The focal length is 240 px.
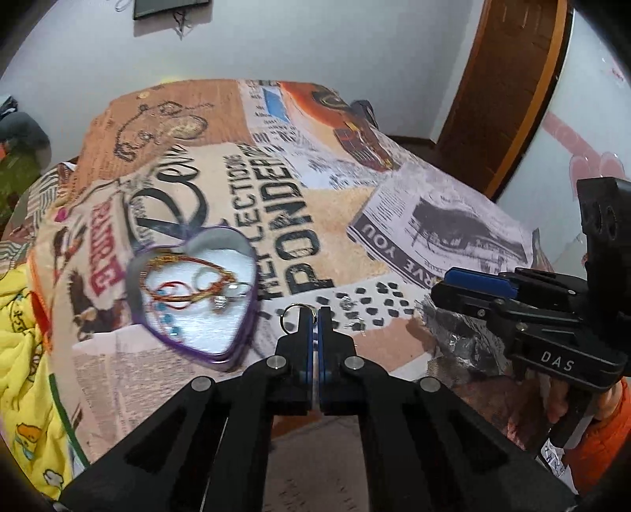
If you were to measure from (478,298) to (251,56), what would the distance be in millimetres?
1443

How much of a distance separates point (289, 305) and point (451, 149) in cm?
215.9

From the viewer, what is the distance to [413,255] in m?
0.252

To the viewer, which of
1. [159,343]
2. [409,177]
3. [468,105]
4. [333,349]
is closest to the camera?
[333,349]

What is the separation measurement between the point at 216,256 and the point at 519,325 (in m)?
0.201

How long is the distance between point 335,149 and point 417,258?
0.305 meters

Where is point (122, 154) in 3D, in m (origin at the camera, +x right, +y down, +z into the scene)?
(-0.393, -0.201, 0.339)

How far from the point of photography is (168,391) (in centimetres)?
11.8

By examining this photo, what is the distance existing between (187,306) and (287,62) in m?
1.447

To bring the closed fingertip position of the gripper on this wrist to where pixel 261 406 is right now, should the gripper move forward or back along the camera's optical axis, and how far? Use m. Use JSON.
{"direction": "back", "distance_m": 0.073}

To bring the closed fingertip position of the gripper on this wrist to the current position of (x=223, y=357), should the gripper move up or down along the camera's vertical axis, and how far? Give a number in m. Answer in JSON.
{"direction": "down", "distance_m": 0.023}

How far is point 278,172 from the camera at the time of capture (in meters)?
0.264

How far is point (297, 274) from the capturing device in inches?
7.97

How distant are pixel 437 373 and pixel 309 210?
0.631 ft

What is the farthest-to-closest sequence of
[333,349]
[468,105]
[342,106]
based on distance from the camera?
[468,105] → [342,106] → [333,349]

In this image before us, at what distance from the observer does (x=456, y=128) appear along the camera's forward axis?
160.1 cm

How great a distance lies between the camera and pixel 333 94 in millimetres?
638

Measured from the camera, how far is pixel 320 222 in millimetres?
233

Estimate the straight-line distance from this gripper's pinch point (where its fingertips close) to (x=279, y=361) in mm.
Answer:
54

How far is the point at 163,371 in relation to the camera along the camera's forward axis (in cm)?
12.6

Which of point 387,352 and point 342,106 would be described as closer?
point 387,352

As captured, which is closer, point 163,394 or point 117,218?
point 163,394

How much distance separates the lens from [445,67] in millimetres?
1319

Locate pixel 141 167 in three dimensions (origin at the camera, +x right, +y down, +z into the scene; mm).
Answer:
(-319, -157, 335)

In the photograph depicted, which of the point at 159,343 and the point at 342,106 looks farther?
the point at 342,106

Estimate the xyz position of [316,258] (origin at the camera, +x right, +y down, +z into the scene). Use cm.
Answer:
(0.0, 0.4, 21.6)

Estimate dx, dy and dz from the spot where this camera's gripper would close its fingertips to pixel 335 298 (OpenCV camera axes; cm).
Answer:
(1.6, 0.2, 7.0)
